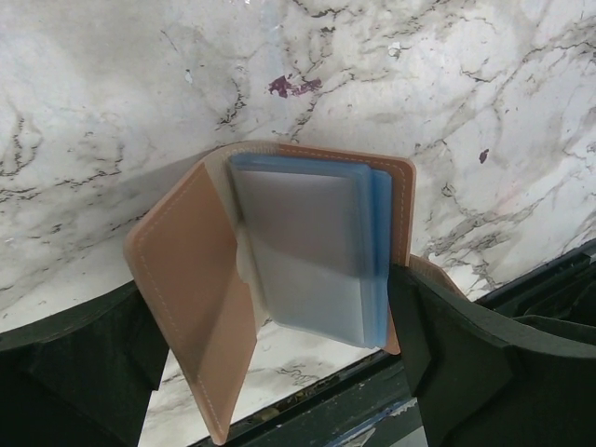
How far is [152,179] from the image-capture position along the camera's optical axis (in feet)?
0.504

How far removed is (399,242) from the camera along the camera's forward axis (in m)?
0.142

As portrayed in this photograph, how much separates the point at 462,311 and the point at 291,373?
18.5cm

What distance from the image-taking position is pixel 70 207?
14.4 cm

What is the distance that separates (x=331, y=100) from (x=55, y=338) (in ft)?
0.475

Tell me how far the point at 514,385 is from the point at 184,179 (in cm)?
11.1

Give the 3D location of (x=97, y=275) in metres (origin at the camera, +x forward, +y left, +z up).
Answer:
(0.162, 0.091, -0.021)

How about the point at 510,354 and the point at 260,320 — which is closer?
the point at 510,354

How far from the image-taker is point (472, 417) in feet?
0.268

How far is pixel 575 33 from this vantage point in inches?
8.93

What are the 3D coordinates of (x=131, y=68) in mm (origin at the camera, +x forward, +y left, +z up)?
(133, 62, 59)

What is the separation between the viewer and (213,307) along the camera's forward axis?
0.471ft

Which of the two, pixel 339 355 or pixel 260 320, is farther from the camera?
pixel 339 355

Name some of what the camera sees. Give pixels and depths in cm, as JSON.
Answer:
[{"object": "card holder", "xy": [186, 270], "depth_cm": 12.5}]

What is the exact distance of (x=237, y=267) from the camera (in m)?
0.165

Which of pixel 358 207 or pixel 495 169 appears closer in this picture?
pixel 358 207

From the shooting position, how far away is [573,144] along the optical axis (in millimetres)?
281

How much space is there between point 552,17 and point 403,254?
185 mm
